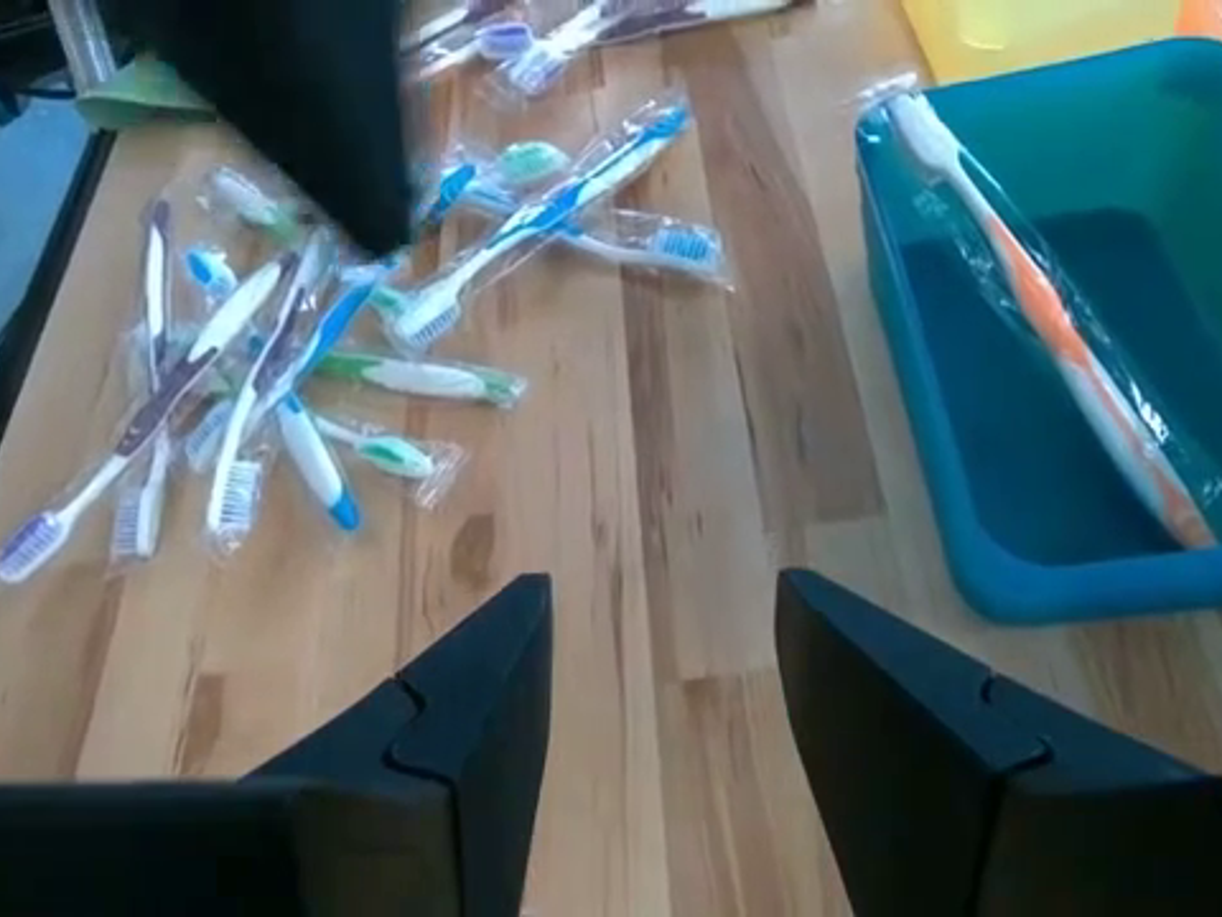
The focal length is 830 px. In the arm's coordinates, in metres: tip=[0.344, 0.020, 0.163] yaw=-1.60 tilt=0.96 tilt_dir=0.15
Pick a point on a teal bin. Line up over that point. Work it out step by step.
Teal bin: at (1146, 151)
Going straight down, the gripper lands at: (776, 818)
Gap right in the image ≈ 0.164 m
Gap up in the image ≈ 0.219 m
Image right, in the arm's axes = (cos(yaw), sin(yaw)) = (cos(-1.60), sin(-1.60)) = (-0.029, -1.000)
Image up, in the arm's axes = (-sin(yaw), cos(yaw)) = (1.000, -0.029)
Move = gap right * image right + gap up * image up = 0.164 * (-0.029, -1.000) + 0.219 * (1.000, -0.029) = (0.214, -0.170) m
Goal = tip + move = (0.344, 0.020) + (0.214, -0.170) = (0.558, -0.150) m
Length of the move = sqrt(0.214^2 + (-0.170)^2) = 0.273 m
Lined up to begin with (within 0.02 m)? 0.273 >= 0.02, so no
